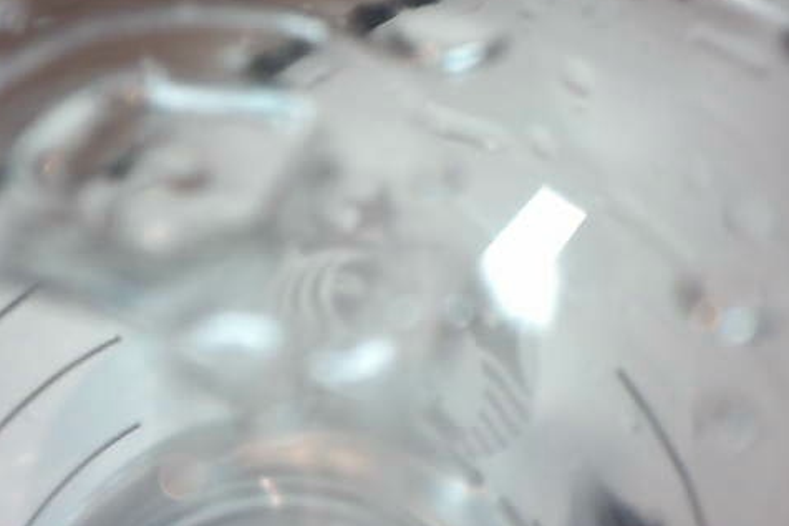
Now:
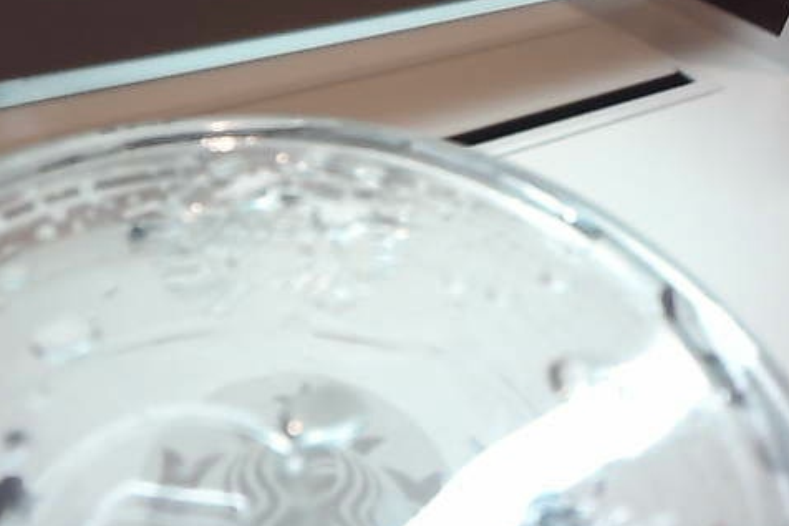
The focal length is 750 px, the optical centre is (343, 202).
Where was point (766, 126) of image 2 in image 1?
[550, 47]
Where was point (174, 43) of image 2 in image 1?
out of view
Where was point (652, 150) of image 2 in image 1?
[393, 110]
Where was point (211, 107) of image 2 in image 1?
out of view
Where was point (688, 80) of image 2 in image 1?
out of view
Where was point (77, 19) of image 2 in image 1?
out of view
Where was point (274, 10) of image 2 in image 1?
out of view
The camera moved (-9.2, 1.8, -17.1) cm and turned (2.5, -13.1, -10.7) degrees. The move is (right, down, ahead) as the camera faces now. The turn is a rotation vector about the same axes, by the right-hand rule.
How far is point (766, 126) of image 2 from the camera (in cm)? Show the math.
In image 1: (550, 47)
Lens distortion: small
With the camera's turn undone = (550, 47) rotated by (-2.5, 13.1, 10.7) degrees = (773, 129)
Shift in x = 773 - 766 = 7 px, too small to triangulate
Depth ≈ 44.8 cm
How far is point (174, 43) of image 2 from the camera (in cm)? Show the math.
In image 1: out of view, so can't triangulate
Depth ≈ 44.2 cm
